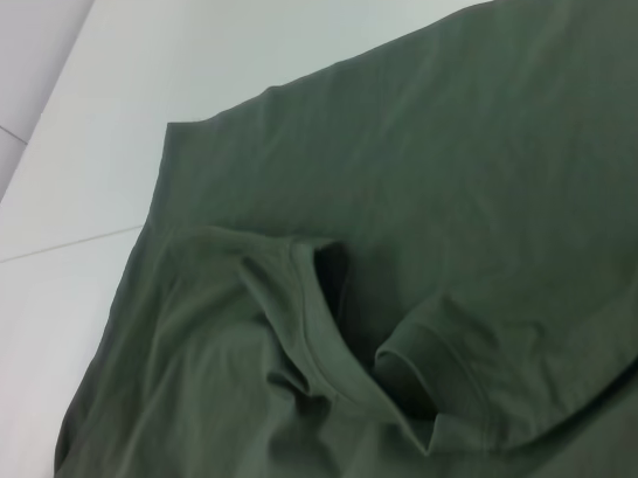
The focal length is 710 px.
Which object lies further away from the lens, the surface at (134, 299) or the shirt @ (434, 198)?
Answer:
surface at (134, 299)
What distance separates the surface at (152, 172) from the camera? Answer in cm. Number only.
Answer:
70
how far between the shirt @ (434, 198) and the surface at (466, 126)
Answer in cm. Number only.
Answer:
5
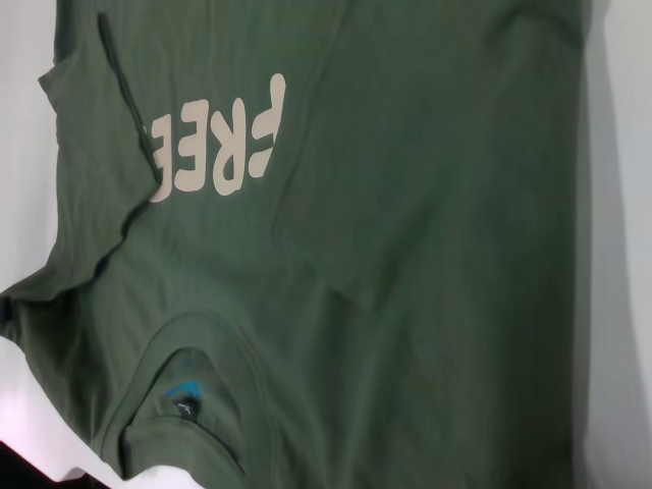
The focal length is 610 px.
Which object lies further away from the lens, the surface at (186, 249) or the shirt @ (428, 223)?
Answer:
surface at (186, 249)
What distance separates the surface at (618, 53) from the camera? Answer in cm. Number only.
Answer:
18
how far between the shirt @ (428, 223) and the surface at (618, 53)
Answer in cm. Number only.
Answer:
8
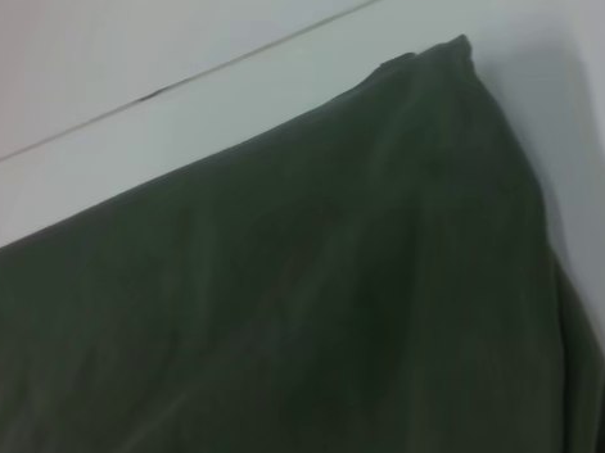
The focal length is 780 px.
Which object lies further away from the lens, the shirt @ (287, 257) or the surface at (14, 105)?
Answer:
surface at (14, 105)
What distance separates the surface at (181, 94) from the camera? Answer in cm. Number only.
Answer:
35
how far between the shirt @ (287, 257) and the surface at (495, 87)
Answer in cm. Number only.
Answer:
9
